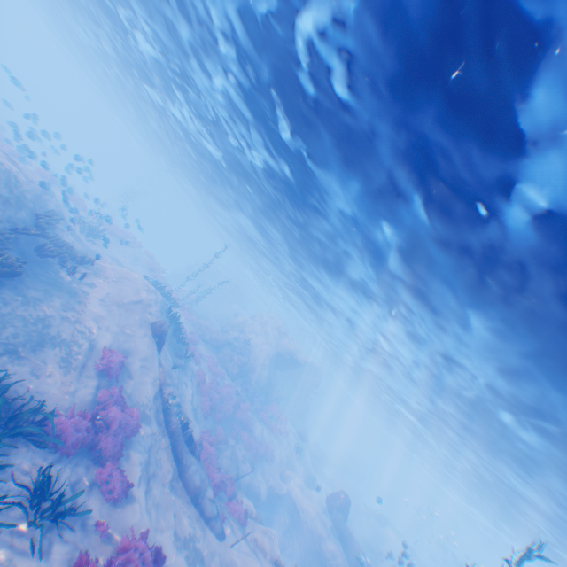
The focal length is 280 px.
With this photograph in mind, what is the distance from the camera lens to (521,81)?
5035 millimetres

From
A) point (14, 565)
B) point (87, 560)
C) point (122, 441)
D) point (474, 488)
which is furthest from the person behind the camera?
point (474, 488)

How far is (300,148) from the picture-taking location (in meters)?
12.0

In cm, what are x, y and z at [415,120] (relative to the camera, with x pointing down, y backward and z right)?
(-408, -708, 331)

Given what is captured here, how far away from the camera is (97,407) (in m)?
10.1

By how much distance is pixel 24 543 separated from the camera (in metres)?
5.82

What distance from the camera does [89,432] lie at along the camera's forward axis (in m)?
9.02

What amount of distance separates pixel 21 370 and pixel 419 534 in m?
65.3

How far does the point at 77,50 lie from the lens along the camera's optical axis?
130 feet

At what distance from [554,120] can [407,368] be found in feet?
60.7

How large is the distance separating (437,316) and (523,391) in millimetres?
4107

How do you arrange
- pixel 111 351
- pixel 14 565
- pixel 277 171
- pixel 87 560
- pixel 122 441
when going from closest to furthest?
pixel 14 565 → pixel 87 560 → pixel 122 441 → pixel 111 351 → pixel 277 171

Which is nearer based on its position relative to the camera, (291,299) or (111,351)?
(111,351)

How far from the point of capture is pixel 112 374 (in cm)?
1143

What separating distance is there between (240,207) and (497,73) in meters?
23.6

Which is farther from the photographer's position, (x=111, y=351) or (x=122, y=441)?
(x=111, y=351)

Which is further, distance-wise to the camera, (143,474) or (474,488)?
(474,488)

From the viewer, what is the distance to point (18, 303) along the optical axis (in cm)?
1021

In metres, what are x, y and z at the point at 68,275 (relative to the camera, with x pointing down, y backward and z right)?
(-0.42, -13.99, -10.60)

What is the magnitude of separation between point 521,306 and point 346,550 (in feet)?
69.0

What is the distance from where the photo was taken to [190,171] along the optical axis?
34156mm

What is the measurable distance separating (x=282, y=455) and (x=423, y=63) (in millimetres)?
29123

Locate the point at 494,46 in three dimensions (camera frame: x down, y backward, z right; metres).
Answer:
(-4.17, -4.99, 3.72)
